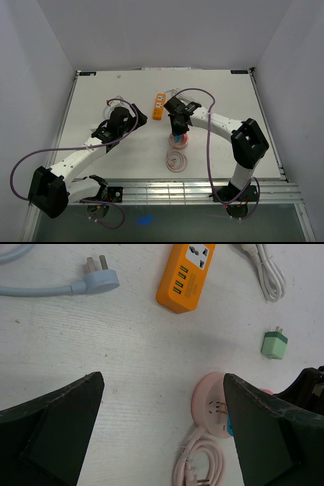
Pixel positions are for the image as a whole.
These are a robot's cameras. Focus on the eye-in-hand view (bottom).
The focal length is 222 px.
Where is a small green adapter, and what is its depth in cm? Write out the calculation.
Location: (274, 345)
Endpoints: (263, 340), (286, 345)
Span in the image = √((286 − 263)² + (345 − 340)²) = 24 px
Actual span ≈ 4.6 cm
Distance = focal length × actual span / span in the image = 222 × 4.6 / 24 = 42.5 cm
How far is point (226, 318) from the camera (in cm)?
37.4
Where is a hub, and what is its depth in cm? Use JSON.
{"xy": [211, 401], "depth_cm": 32.1}
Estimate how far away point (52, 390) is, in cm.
23.6
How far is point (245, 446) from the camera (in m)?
0.106
